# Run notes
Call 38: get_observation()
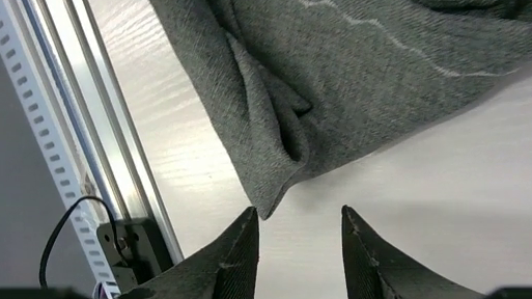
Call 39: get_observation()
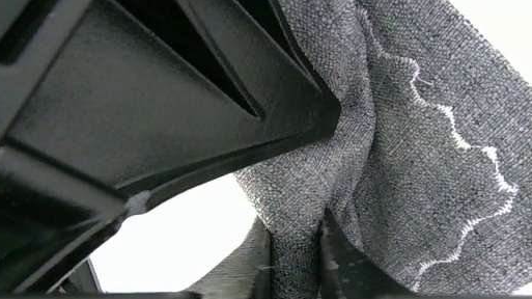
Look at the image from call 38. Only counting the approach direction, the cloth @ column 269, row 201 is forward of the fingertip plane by 1 in.
